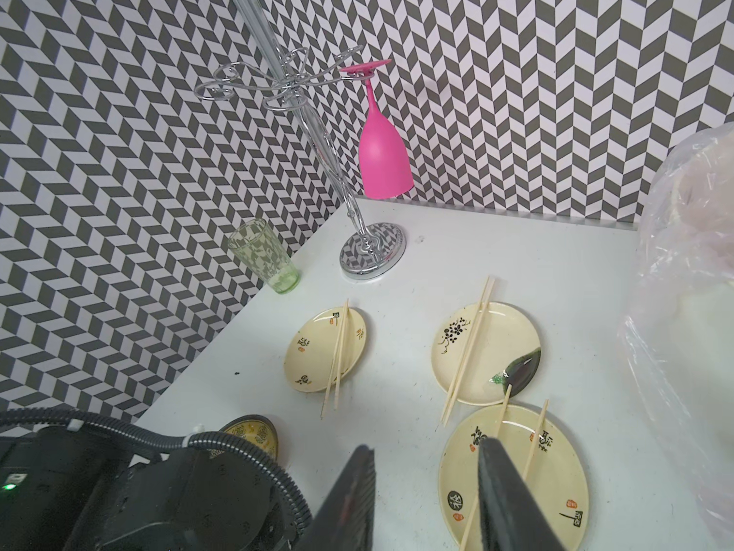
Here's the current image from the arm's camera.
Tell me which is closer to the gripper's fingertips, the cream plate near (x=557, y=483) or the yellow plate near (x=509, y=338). The cream plate.
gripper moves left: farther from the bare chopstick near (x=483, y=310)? Yes.
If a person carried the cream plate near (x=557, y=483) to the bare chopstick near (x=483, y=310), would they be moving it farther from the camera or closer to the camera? Farther.
